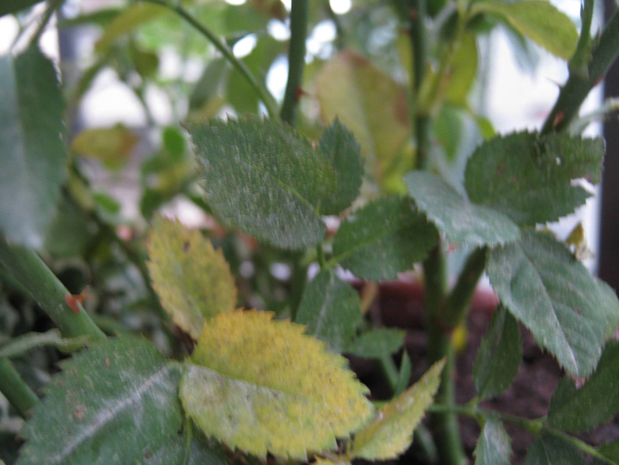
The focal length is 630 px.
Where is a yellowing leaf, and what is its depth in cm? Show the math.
Location: (271, 386)
Edges: (191, 360), (367, 419)
Size in the image = √((367 − 191)² + (419 − 360)²) = 186 px
True size ≈ 3.4 cm
Distance = focal length × true size ÷ size in the image = 630 × 3.4 ÷ 186 = 11.5 cm
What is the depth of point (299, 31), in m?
0.139
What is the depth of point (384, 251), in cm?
13.8
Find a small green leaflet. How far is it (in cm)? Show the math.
Location: (263, 179)
Edges: (189, 125), (324, 230)
Size in the image = √((324 − 189)² + (230 − 125)²) = 171 px
True size ≈ 3.2 cm
Distance = focal length × true size ÷ size in the image = 630 × 3.2 ÷ 171 = 11.8 cm
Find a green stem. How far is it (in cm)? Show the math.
Location: (463, 289)
Edges: (447, 325), (483, 246)
Size in the image = √((483 − 447)² + (325 − 246)²) = 87 px
True size ≈ 2.4 cm
Distance = focal length × true size ÷ size in the image = 630 × 2.4 ÷ 87 = 17.4 cm
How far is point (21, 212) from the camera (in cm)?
9.7
